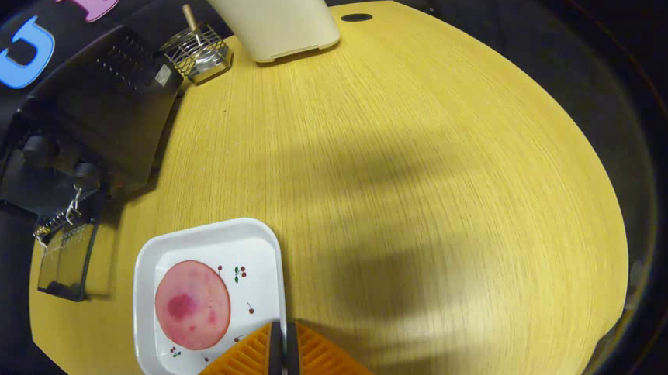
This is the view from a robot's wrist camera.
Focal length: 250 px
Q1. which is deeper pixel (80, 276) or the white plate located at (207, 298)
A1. Pixel (80, 276) is the farther one.

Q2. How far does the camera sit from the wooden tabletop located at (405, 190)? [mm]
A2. Its depth is about 174 millimeters.

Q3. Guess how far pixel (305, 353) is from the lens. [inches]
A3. Its depth is about 3.7 inches.

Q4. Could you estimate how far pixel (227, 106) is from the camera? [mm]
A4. Close to 282 millimeters.

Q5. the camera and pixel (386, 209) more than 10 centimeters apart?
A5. Yes.

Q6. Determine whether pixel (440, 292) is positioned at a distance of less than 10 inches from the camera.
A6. Yes.

